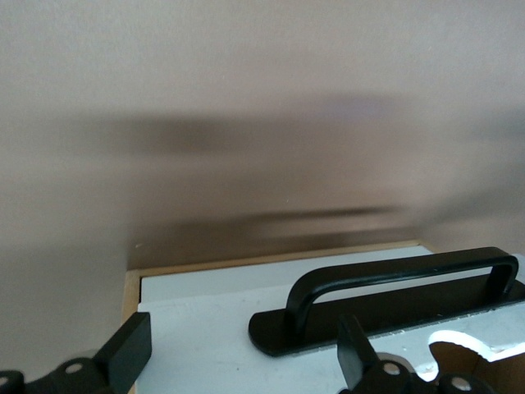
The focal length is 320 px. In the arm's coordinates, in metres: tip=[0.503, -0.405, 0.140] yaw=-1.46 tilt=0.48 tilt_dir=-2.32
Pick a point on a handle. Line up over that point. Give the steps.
Handle: pixel (326, 279)
Where the gripper would land: (201, 206)
Gap right in the picture ≈ 0.051 m
Gap up in the picture ≈ 0.006 m, after correcting for the viewing angle (in raw pixels, the point is below the landing spot)
Picture right, in the arm's axes = (cos(yaw), sin(yaw)) = (cos(-1.46), sin(-1.46)) = (0.111, -0.994)
Picture up, in the arm's axes = (-sin(yaw), cos(yaw)) = (0.994, 0.111)
Move = gap right · picture right + gap up · picture up = 0.051 · (0.111, -0.994) + 0.006 · (0.994, 0.111) = (0.012, -0.050) m
Target = tip + move = (0.503, -0.405) + (0.012, -0.050) = (0.515, -0.455) m
Length of the move = √(0.012² + (-0.050)²) = 0.051 m
Lined up to begin with (within 0.02 m)? 0.051 ≥ 0.02, so no
